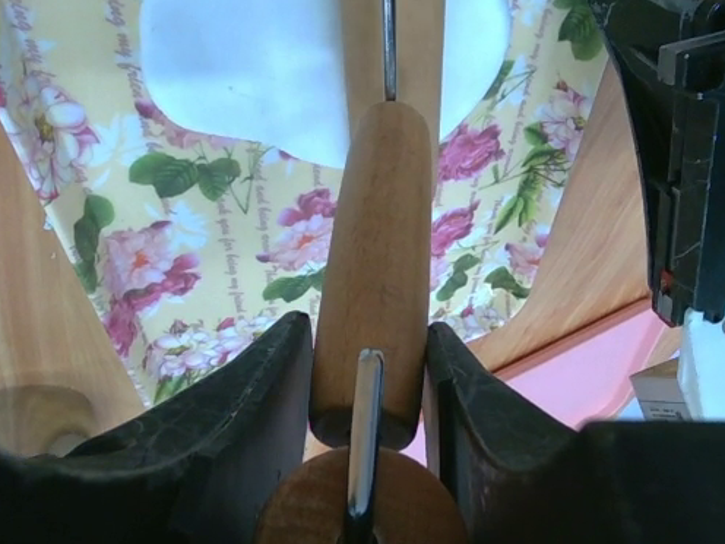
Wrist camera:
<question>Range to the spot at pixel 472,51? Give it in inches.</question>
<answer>8.4in</answer>
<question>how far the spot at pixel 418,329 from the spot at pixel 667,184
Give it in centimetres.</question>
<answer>10.3cm</answer>
